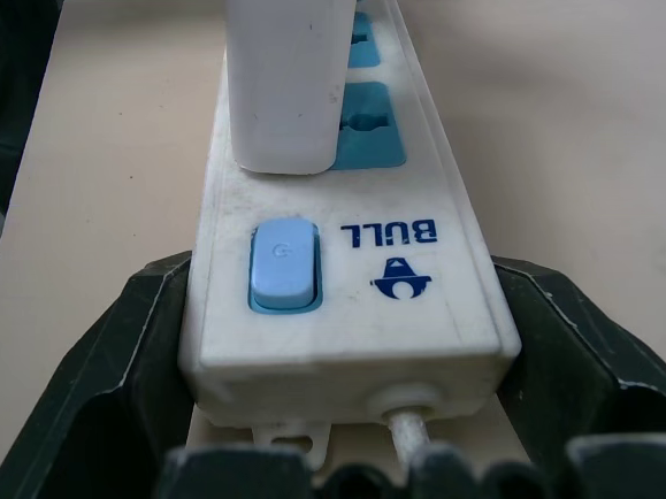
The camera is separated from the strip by 3 inches.
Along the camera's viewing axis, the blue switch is 3 inches out.
